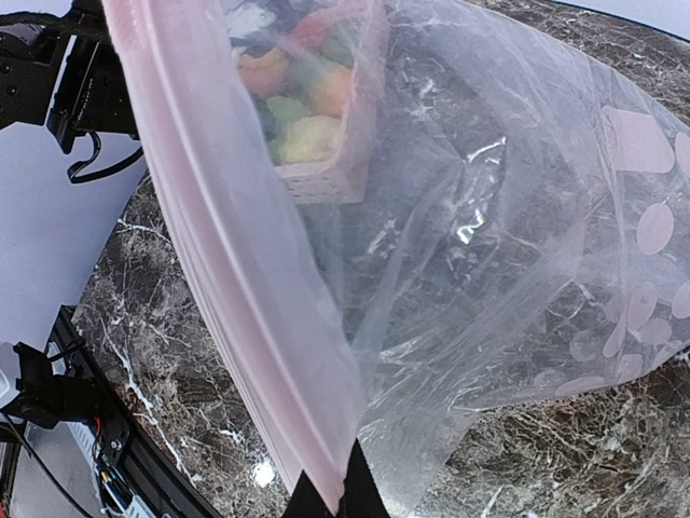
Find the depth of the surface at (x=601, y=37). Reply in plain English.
In camera coordinates, the surface at (x=601, y=37) has a depth of 29.7 cm.

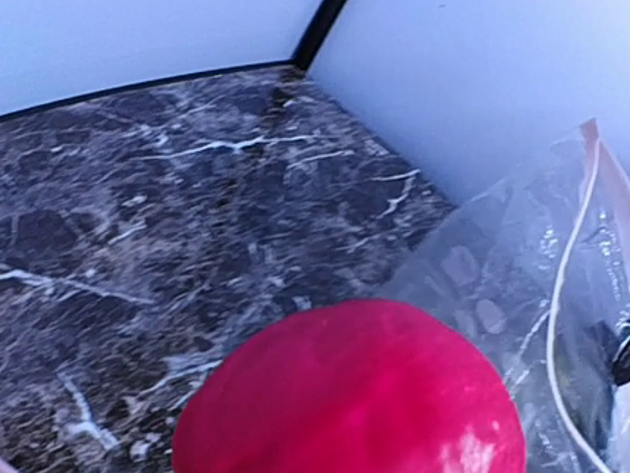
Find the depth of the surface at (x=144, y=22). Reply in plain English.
In camera coordinates, the surface at (x=144, y=22) has a depth of 58.5 cm.

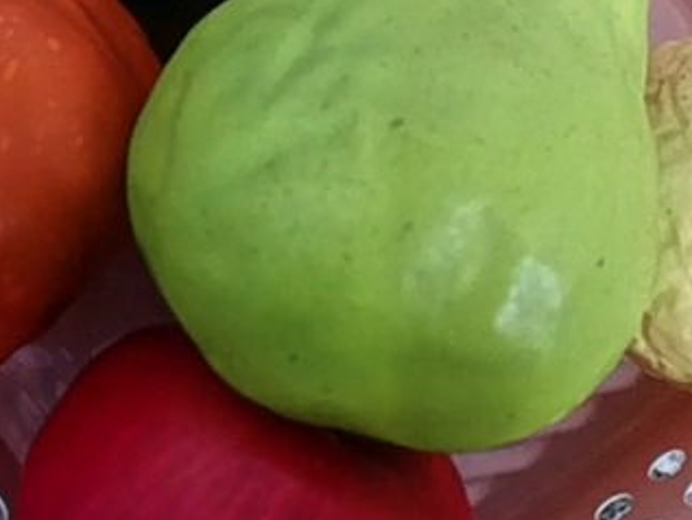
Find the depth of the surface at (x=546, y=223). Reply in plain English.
In camera coordinates, the surface at (x=546, y=223) has a depth of 7.7 cm.

